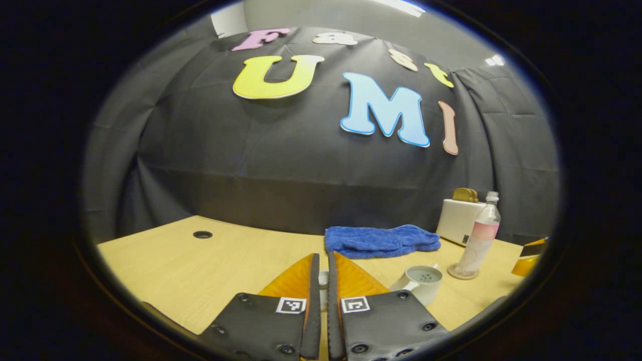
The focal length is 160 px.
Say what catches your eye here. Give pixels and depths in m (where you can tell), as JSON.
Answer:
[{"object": "teapot lid", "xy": [323, 291]}, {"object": "coaster", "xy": [461, 274]}, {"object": "water bottle", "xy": [479, 235]}, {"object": "counter", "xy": [200, 265], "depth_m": 0.197}]

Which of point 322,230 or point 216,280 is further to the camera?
point 322,230

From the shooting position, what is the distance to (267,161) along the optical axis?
479mm

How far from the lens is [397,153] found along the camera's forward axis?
0.527m

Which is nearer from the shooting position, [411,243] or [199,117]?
[411,243]

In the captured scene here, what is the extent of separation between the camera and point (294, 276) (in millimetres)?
94

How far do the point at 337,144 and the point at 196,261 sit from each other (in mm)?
526

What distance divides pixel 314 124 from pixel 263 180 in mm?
265

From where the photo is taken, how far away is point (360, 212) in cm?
53.2

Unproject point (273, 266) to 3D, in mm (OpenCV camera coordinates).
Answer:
(-95, 188, 271)

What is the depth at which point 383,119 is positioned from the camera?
0.514 meters

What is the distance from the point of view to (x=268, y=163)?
0.480 metres

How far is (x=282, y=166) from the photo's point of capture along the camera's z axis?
48.7 cm

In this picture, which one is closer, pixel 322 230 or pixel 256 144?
pixel 256 144

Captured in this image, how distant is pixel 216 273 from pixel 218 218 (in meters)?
0.342

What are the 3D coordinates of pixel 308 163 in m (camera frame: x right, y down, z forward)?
(-0.037, -0.073, 0.497)

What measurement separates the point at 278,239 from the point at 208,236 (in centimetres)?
20.7

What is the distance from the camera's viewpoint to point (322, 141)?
19.62 inches
